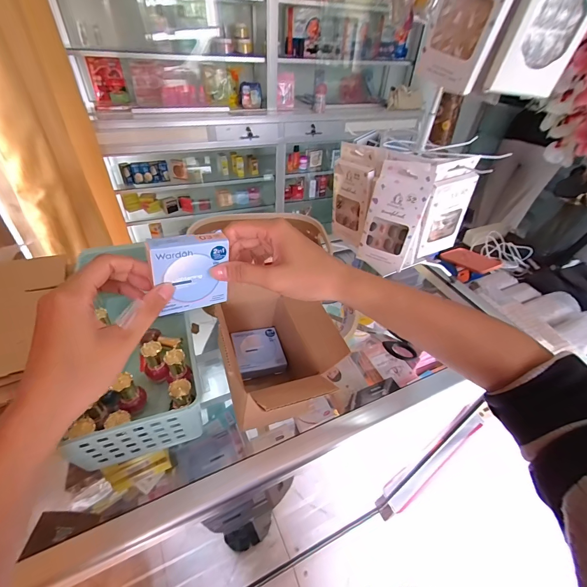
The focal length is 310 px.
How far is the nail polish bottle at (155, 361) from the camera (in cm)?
37.8
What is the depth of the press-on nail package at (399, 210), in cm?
42.5
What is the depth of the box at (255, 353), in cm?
41.7
